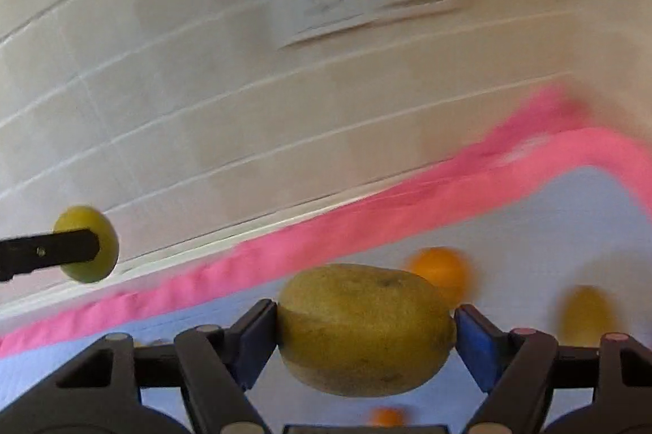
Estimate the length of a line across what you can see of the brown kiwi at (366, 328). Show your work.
Actual size ≈ 3.9 cm
Edge pixels: (366, 266), (366, 396)
Size in pixels = 396 - 266 = 130 px
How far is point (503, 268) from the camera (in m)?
0.37
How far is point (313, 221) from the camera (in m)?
0.44
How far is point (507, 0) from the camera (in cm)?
36.0
